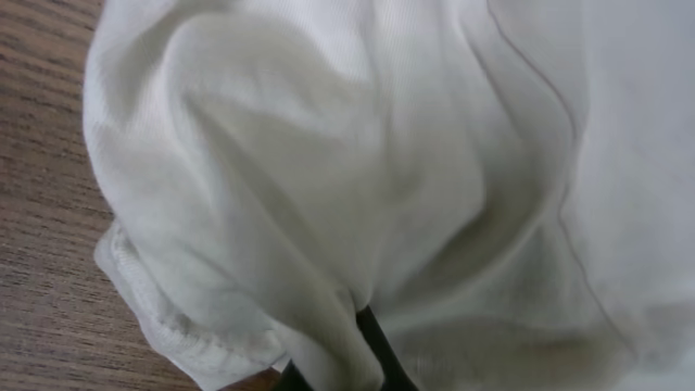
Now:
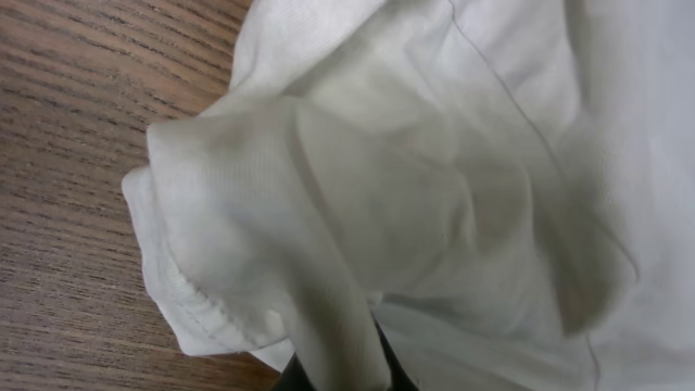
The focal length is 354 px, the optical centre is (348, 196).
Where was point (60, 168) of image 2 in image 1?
[74, 174]
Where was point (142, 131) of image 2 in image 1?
moved
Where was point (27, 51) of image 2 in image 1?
[44, 60]
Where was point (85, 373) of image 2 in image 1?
[96, 375]
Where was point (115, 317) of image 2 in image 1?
[126, 320]
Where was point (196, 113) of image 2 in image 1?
moved
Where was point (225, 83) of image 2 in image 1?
moved
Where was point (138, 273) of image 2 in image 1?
moved
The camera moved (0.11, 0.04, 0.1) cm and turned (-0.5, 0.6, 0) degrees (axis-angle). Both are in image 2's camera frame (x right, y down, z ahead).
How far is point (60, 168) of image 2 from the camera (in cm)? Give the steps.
In image 1: (74, 174)
Lens distortion: small
With the camera's turn undone = (74, 174) rotated by (0.5, -0.6, 0) degrees = (68, 171)
Shift in x = 68 − 60 = 8 px, too small to triangulate
Depth by eye ≈ 8.1 cm
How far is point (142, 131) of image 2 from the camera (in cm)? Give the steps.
In image 1: it moved, so can't triangulate
Depth by eye ≈ 8.2 cm
